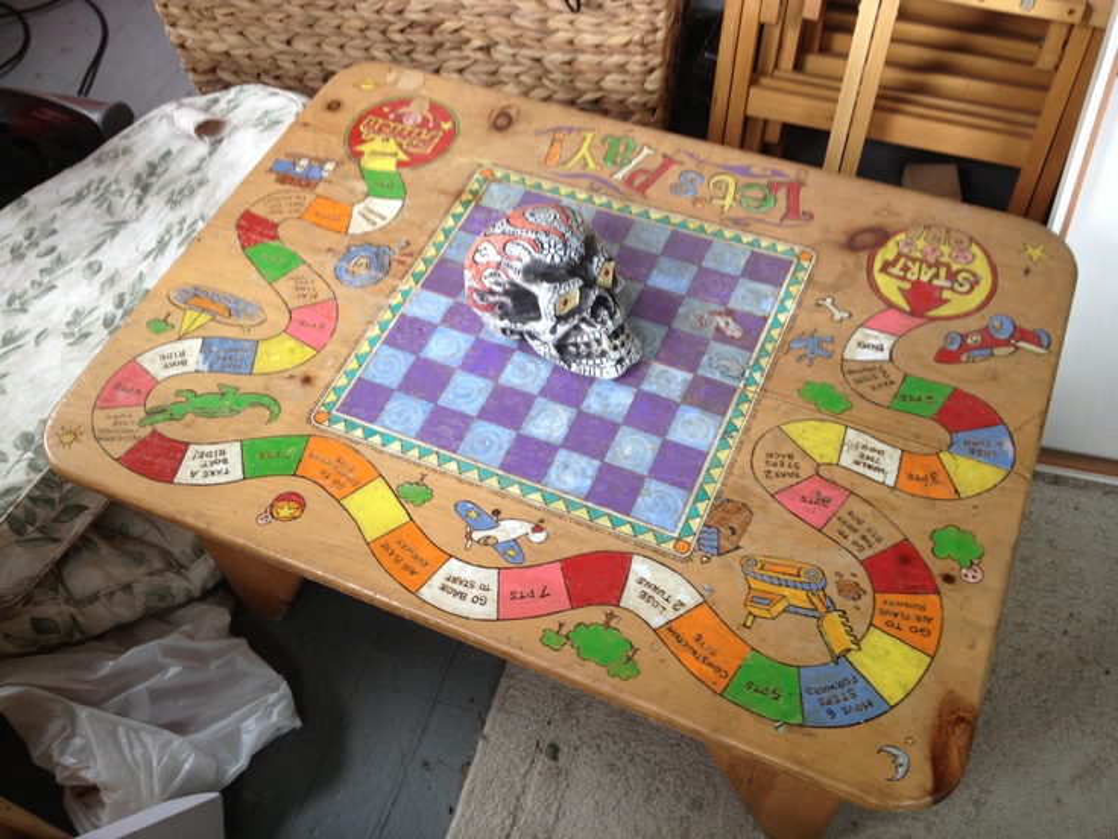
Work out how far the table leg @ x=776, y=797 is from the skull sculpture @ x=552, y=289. 0.47 m.
